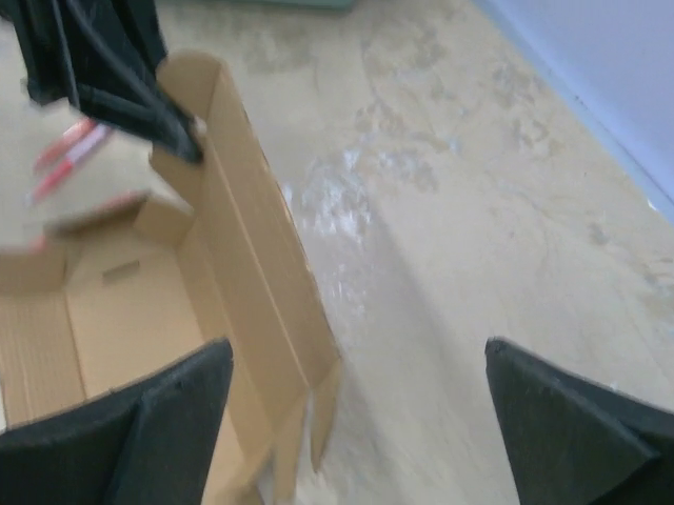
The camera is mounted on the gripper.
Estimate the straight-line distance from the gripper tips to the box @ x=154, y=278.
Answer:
Around 28.4 centimetres, I'd say.
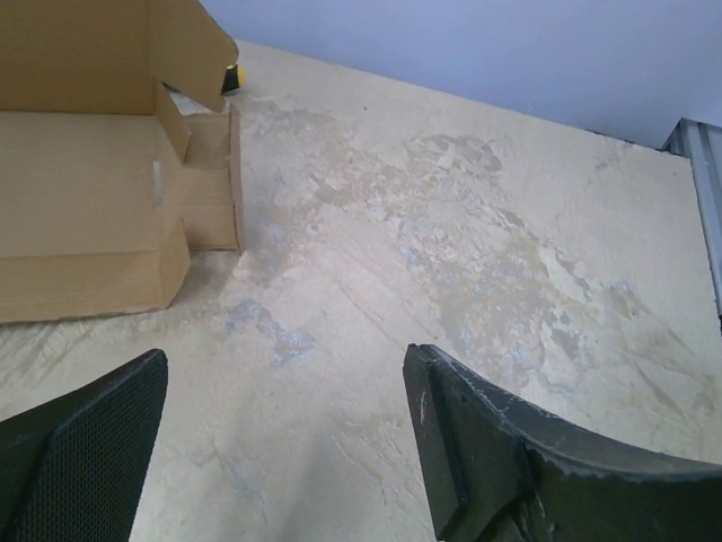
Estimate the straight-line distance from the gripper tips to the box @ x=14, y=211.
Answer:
Around 23.8 centimetres, I'd say.
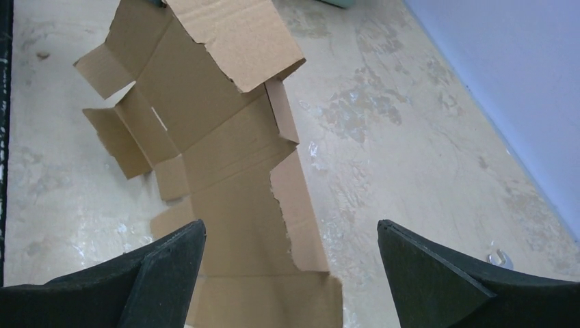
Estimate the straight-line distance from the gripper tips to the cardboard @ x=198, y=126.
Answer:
Around 17.5 centimetres, I'd say.
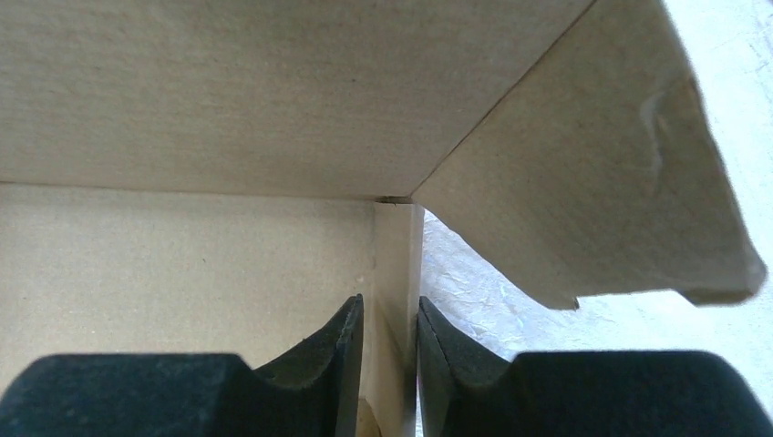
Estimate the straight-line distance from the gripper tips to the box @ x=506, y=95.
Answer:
Around 9.1 centimetres, I'd say.
